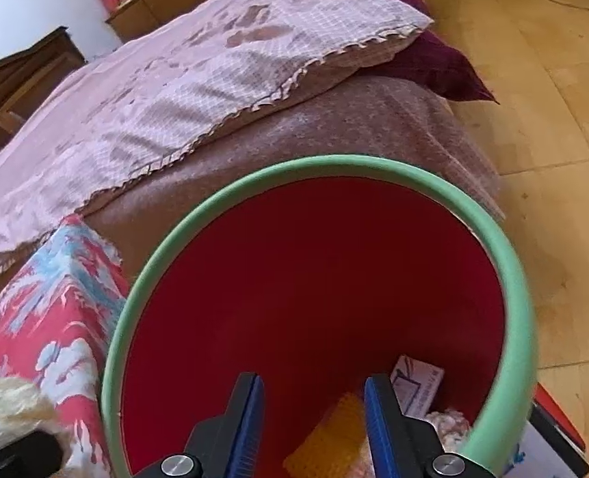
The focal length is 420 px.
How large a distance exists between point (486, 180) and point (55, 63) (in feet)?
9.057

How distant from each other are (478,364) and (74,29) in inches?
131.75

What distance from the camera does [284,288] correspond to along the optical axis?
1.041 feet

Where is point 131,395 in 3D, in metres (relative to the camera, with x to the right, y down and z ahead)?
(-0.104, 0.095, 0.238)

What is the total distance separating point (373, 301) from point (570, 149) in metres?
0.830

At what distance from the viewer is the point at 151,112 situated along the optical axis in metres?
0.699

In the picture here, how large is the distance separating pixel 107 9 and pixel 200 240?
348.4 cm

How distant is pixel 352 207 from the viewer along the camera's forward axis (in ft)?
0.883

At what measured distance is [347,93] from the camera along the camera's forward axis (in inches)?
20.44

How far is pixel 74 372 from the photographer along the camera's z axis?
0.224 metres

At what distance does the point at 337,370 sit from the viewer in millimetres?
379

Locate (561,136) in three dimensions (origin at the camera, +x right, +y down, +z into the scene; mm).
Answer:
(662, -273, 887)

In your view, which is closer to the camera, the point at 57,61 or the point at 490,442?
the point at 490,442

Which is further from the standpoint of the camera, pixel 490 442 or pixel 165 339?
pixel 165 339

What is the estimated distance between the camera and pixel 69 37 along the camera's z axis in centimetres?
245.0

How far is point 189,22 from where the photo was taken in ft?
5.144

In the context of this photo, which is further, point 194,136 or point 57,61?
point 57,61
